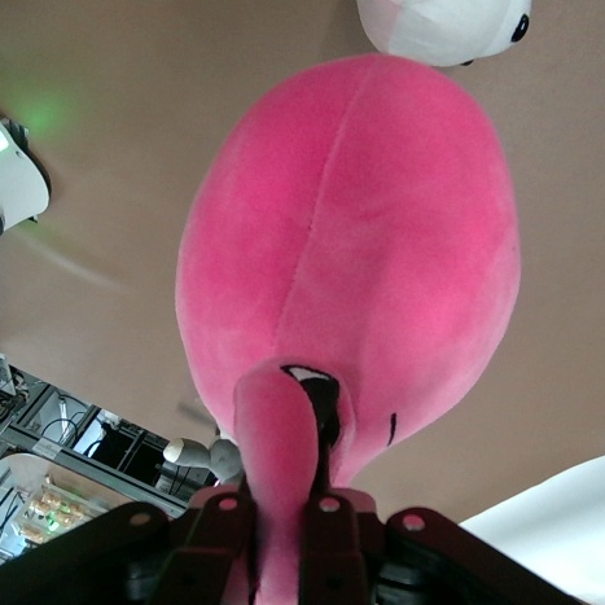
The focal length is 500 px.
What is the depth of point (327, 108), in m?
0.184
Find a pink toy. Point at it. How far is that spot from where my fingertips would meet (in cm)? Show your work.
Where the fingertips would meet: at (290, 489), depth: about 16.4 cm
Pink toy: at (351, 254), depth: about 17.0 cm
Ahead = object depth - fingertip depth = 17.0 - 16.4 = 0.6 cm
Right of the fingertips: about 2.0 cm
Down from the fingertips: about -7.7 cm
Distance = sqrt(ahead^2 + right^2 + down^2) = sqrt(0.6^2 + 2.0^2 + (-7.7)^2) = 8.0 cm
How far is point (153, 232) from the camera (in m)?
0.731
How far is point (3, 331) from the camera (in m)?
1.090
